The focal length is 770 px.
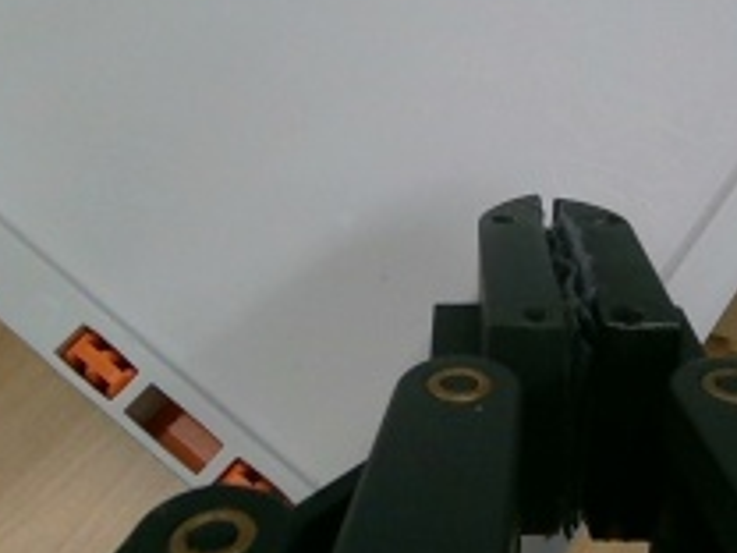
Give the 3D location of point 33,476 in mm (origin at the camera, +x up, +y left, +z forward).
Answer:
(-65, 107, 267)

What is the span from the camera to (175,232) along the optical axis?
4.47 inches

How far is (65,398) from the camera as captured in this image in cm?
27.6

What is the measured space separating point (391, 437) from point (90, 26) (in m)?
0.090

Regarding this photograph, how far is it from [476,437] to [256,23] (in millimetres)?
86

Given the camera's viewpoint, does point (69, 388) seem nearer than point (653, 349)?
No

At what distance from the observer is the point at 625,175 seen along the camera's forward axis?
0.118 meters

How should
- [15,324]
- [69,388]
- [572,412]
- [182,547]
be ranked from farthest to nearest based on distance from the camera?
1. [69,388]
2. [15,324]
3. [572,412]
4. [182,547]

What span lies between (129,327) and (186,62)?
0.043 meters

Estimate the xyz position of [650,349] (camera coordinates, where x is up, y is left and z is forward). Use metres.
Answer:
(-0.007, -0.028, 0.073)

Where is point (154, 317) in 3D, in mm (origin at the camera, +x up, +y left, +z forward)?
(-5, 29, 110)

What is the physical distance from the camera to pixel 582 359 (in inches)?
3.10

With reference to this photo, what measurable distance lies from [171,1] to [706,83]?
8.9 centimetres

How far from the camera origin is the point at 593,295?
0.263ft

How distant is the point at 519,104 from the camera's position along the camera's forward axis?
12.2cm

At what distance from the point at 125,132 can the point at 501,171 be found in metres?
0.056

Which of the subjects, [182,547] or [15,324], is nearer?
[182,547]

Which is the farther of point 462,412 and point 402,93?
point 402,93

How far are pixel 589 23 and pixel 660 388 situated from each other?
7.6 cm

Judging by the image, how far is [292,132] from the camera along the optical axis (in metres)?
0.119

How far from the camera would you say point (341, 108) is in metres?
0.121

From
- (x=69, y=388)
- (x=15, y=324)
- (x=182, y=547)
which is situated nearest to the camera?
(x=182, y=547)

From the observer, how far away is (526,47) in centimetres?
12.5
